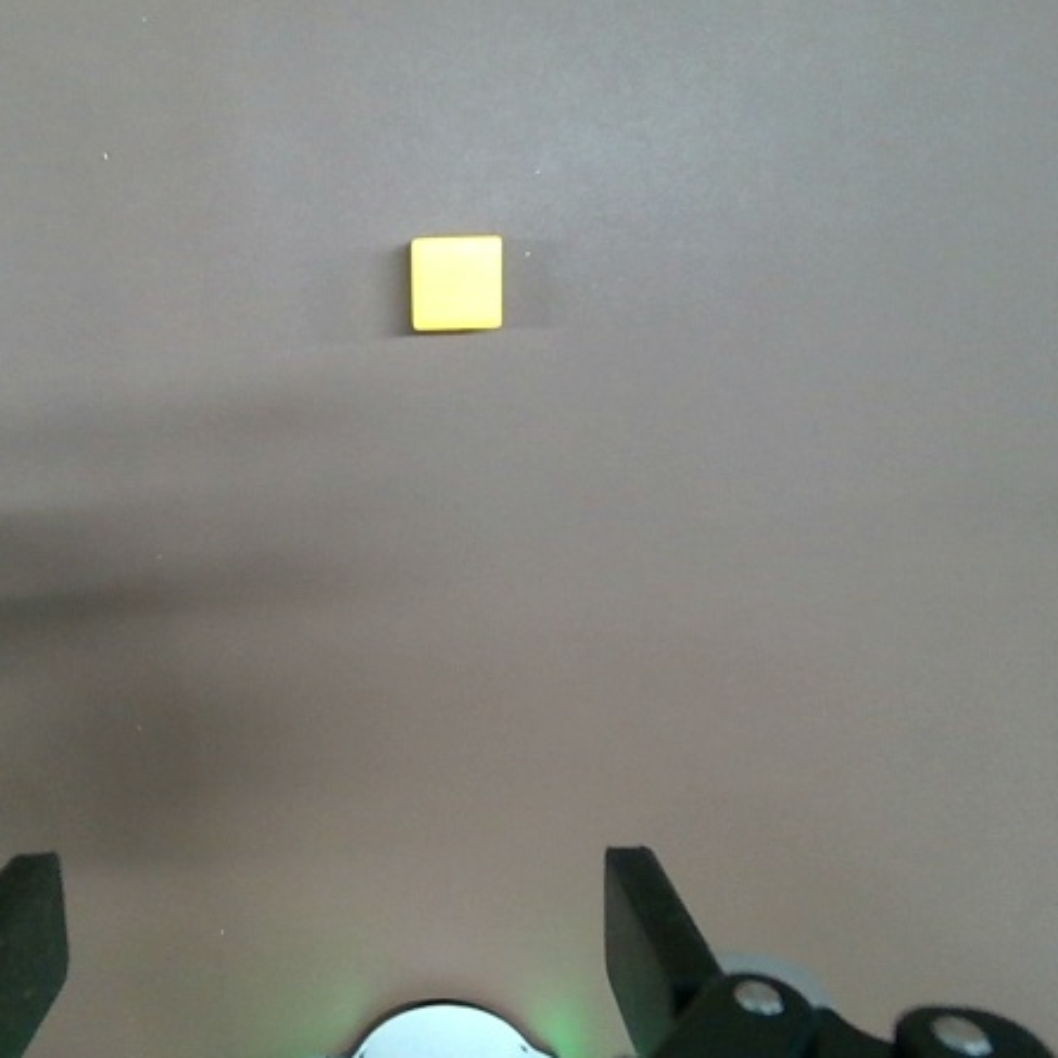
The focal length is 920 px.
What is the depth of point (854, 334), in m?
0.558
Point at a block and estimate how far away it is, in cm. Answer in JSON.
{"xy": [455, 284], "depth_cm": 51.4}
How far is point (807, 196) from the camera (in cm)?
53.7
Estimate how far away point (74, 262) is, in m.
0.550
